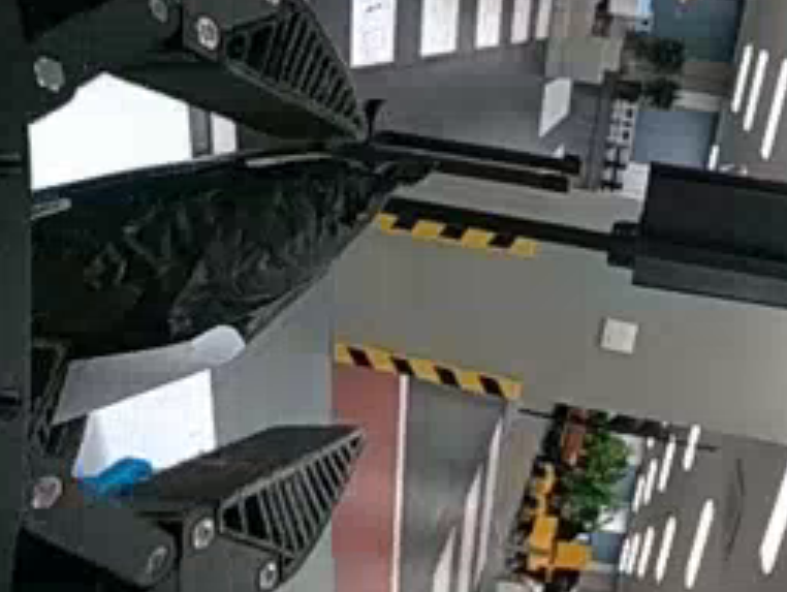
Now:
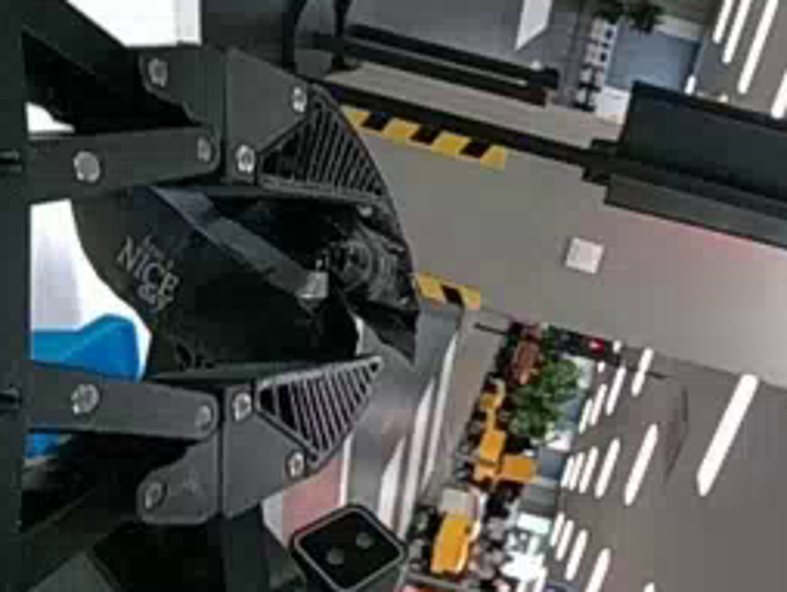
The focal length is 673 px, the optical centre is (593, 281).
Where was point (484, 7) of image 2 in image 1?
[505, 102]
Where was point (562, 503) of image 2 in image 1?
[621, 589]
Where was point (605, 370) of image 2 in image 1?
[655, 445]
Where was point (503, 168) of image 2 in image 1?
[532, 255]
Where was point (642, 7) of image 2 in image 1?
[660, 85]
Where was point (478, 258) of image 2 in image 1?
[513, 347]
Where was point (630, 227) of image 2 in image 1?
[661, 305]
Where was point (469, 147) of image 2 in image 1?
[496, 239]
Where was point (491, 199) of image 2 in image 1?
[521, 288]
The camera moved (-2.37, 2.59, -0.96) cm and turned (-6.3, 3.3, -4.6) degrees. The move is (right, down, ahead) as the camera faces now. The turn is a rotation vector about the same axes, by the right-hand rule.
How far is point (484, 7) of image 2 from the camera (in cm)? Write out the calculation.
Same point in image 1: (505, 102)
Lens distortion: small
Without the rotation = (505, 102) rotated by (6.3, -3.3, 4.6) degrees = (480, 10)
Parallax in x = 480 − 484 = -4 px, too small to triangulate
Estimated depth ≈ 471.5 cm
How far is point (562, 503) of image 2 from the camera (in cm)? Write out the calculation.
Same point in image 1: (621, 589)
Lens distortion: small
Without the rotation = (621, 589) rotated by (6.3, -3.3, 4.6) degrees = (561, 503)
Parallax in x = 561 − 562 = -1 px, too small to triangulate
Estimated depth ≈ 913.9 cm
